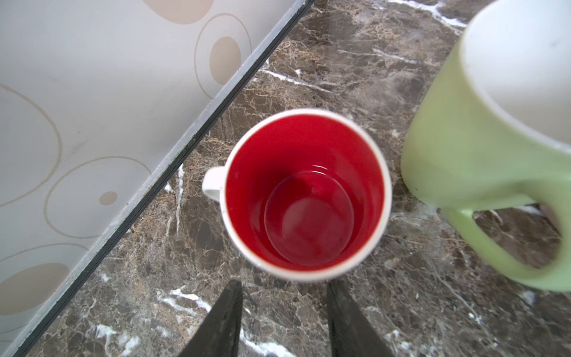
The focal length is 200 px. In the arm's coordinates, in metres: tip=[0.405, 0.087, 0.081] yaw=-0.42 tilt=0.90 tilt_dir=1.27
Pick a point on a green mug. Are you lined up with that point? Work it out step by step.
Green mug: pixel (486, 150)
Going straight down, the gripper lands at: (294, 286)
Gap right in the image ≈ 0.090 m
Gap up in the image ≈ 0.051 m
Image right, in the arm's axes = (cos(yaw), sin(yaw)) = (cos(-0.42), sin(-0.42)) = (0.913, -0.408)
Image up, in the arm's axes = (-sin(yaw), cos(yaw)) = (0.408, 0.913)
Move = gap right × image right + gap up × image up = 0.090 × (0.913, -0.408) + 0.051 × (0.408, 0.913) = (0.103, 0.010) m
New position = tip + move = (0.405, 0.087) + (0.103, 0.010) = (0.508, 0.097) m
Distance to move = √(0.103² + 0.010²) = 0.103 m
Lined up (within 0.02 m)? 0.103 ≥ 0.02, so no
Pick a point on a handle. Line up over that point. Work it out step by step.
Handle: pixel (215, 176)
Going straight down, the gripper lands at: (294, 286)
Gap right in the image ≈ -0.039 m
Gap up in the image ≈ 0.058 m
Image right, in the arm's axes = (cos(yaw), sin(yaw)) = (cos(-0.42), sin(-0.42)) = (0.913, -0.408)
Image up, in the arm's axes = (-sin(yaw), cos(yaw)) = (0.408, 0.913)
Move = gap right × image right + gap up × image up = -0.039 × (0.913, -0.408) + 0.058 × (0.408, 0.913) = (-0.012, 0.069) m
New position = tip + move = (0.405, 0.087) + (-0.012, 0.069) = (0.393, 0.156) m
Distance to move = √((-0.012)² + 0.069²) = 0.070 m
Lined up before the move (within 0.02 m)? 0.070 ≥ 0.02, so no
